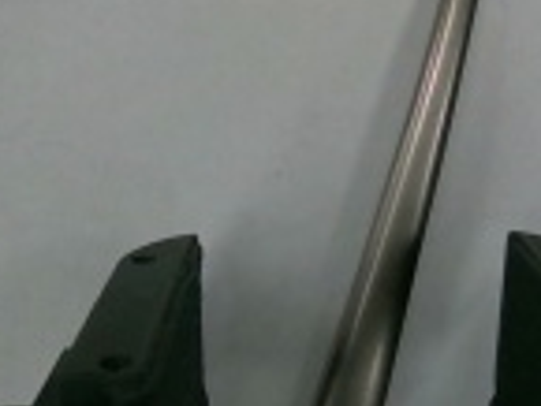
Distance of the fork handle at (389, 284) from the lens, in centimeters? approx. 11.7 centimeters
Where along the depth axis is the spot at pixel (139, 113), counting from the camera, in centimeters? approx. 11.7 centimeters
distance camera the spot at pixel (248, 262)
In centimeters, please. approx. 11.8 centimeters
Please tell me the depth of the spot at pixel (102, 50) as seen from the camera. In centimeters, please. approx. 11.7 centimeters
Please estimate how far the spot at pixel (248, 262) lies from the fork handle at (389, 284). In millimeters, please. approx. 21 millimeters
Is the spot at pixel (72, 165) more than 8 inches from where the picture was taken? no
